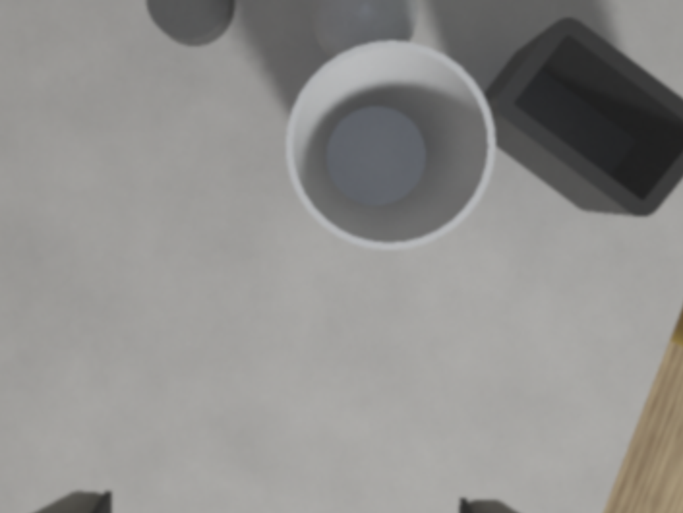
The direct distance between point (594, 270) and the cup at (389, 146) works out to 5 in.
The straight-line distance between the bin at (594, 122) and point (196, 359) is 11 in.
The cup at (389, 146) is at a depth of 17 in.
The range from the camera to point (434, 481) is 18 in.
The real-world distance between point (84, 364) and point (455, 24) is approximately 12 in.
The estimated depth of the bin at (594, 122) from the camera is 17 in.
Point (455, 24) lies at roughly 17 in from the camera.
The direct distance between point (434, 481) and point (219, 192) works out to 8 in.
